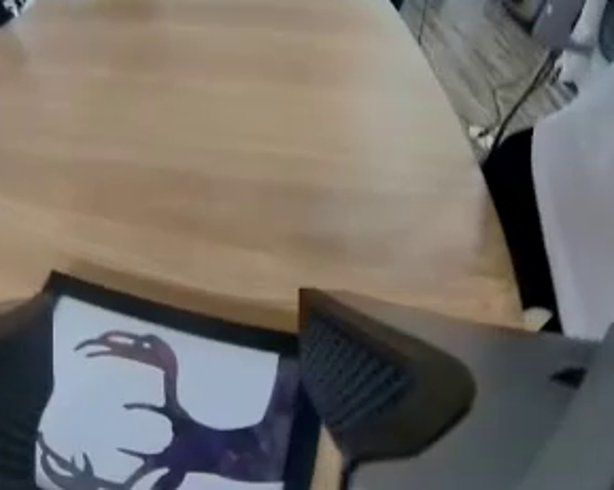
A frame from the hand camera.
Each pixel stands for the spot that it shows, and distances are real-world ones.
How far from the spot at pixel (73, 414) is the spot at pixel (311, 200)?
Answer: 9.4 in
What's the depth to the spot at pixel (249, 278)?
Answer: 9.6 in
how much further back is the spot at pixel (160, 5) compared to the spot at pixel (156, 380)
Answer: 8.8 in
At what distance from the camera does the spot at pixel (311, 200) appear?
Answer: 11.3 in
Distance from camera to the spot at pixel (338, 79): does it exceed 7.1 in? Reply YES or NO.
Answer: YES
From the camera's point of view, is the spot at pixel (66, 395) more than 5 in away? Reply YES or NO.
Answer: YES
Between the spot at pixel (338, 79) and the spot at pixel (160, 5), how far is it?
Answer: 14.3 in
